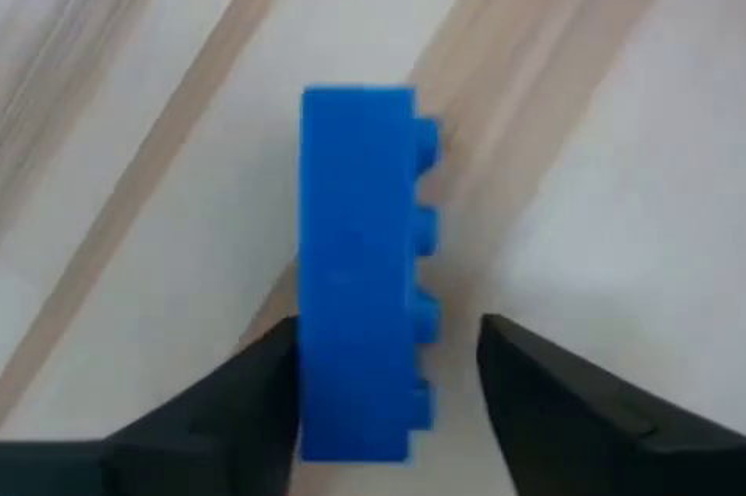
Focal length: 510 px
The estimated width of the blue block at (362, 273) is 0.02 m.
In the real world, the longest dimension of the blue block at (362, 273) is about 0.06 m.
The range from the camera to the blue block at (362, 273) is 0.09 m.
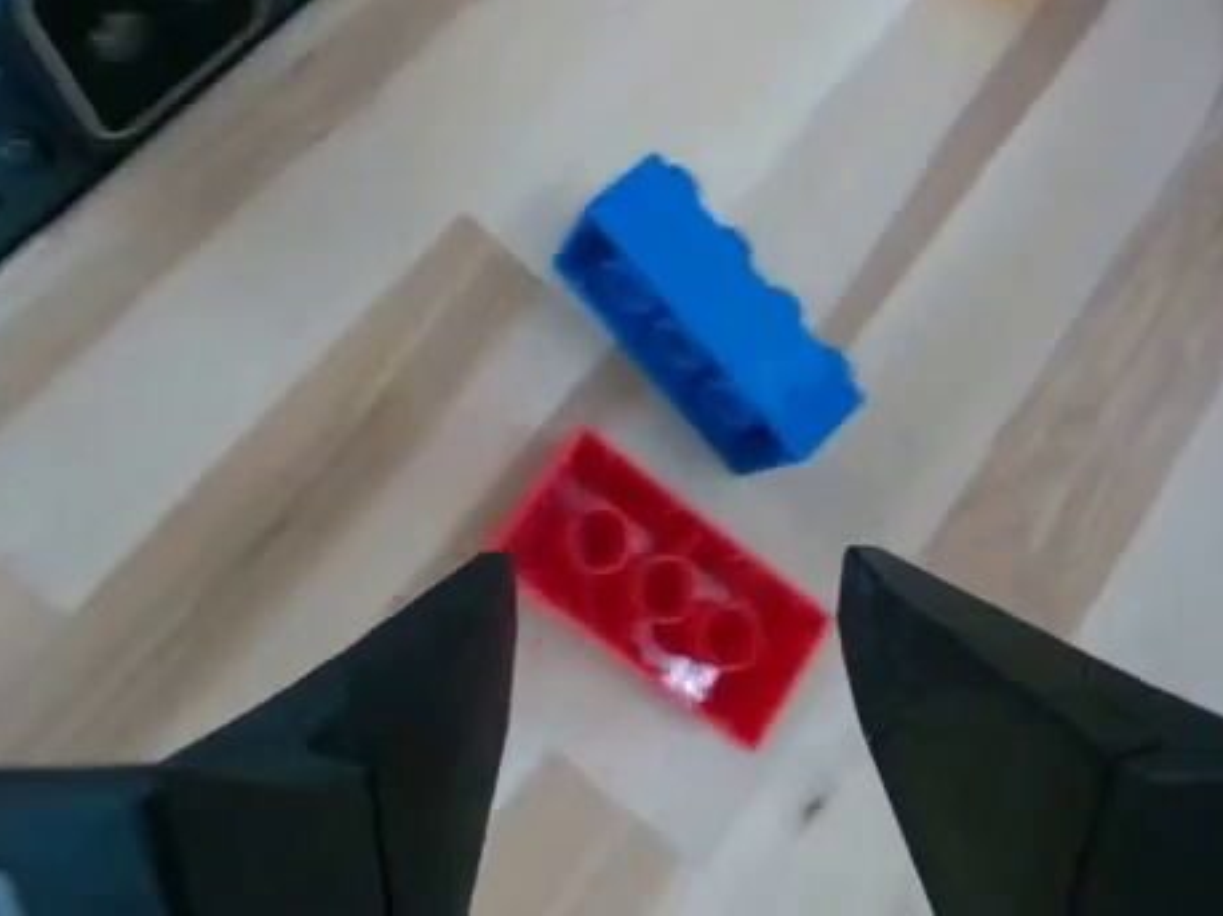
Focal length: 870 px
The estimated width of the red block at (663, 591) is 0.03 m.
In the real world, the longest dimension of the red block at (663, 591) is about 0.06 m.
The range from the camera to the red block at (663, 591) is 0.17 m.
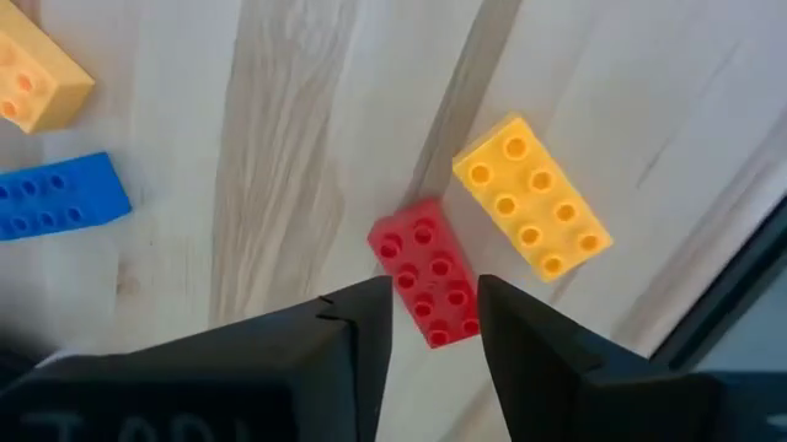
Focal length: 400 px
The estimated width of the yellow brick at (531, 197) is 0.03 m.
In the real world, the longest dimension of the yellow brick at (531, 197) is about 0.07 m.
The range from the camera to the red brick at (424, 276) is 0.18 m.
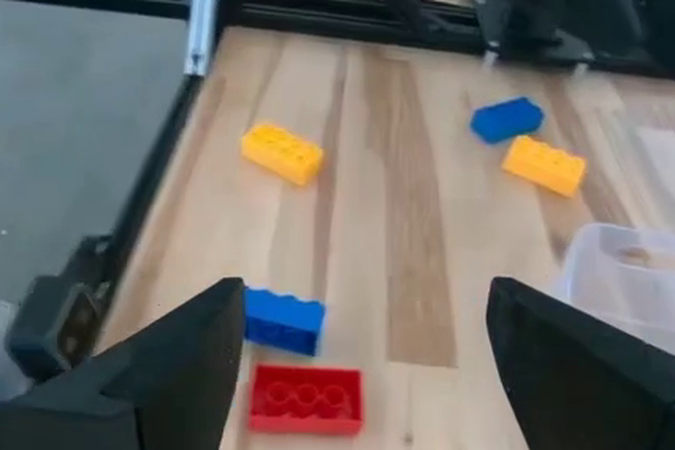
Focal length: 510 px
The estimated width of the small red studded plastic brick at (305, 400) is 0.04 m.
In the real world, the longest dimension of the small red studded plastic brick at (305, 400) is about 0.06 m.
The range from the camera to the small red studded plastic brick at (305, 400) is 0.29 m.
